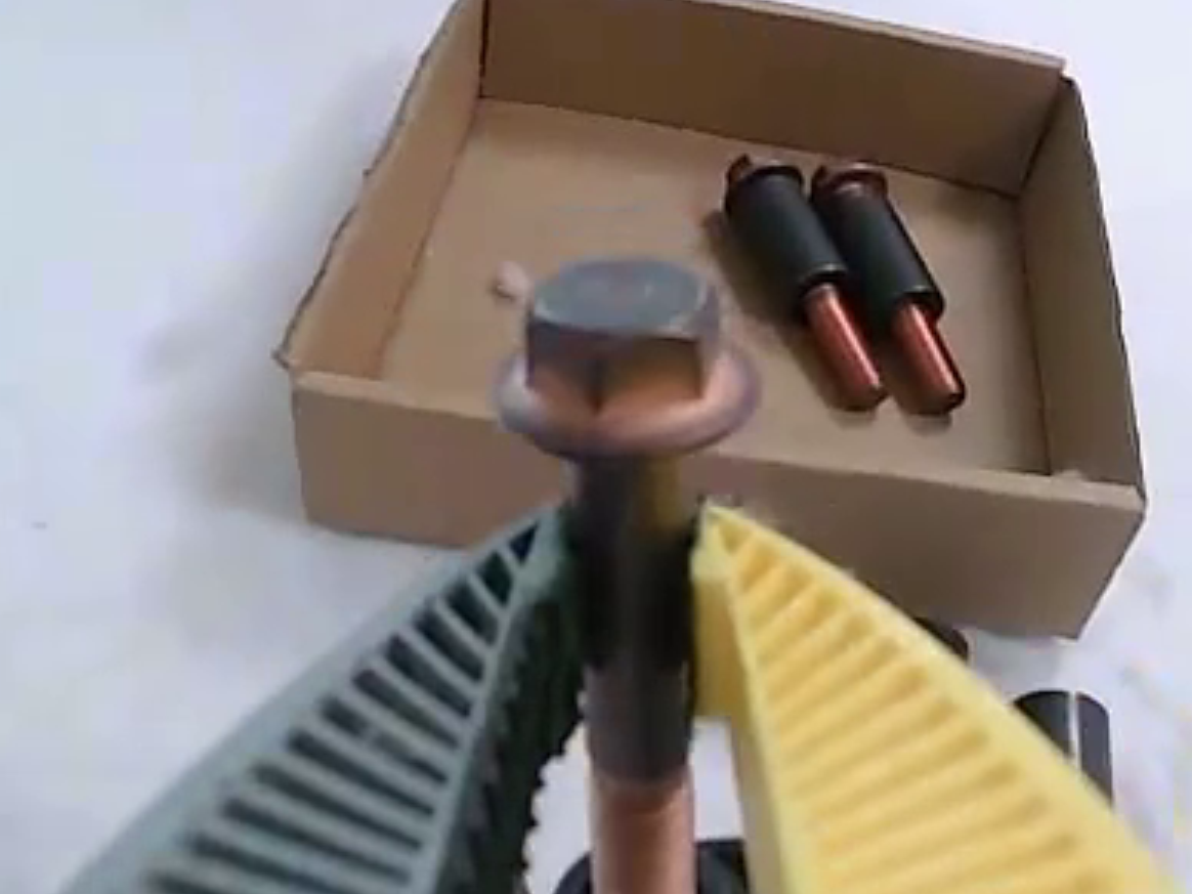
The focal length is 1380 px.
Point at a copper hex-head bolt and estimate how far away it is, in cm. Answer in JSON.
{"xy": [898, 293], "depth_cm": 33.5}
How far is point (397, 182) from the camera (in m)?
0.32
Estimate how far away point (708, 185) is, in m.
0.38
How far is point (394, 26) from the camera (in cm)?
43.9
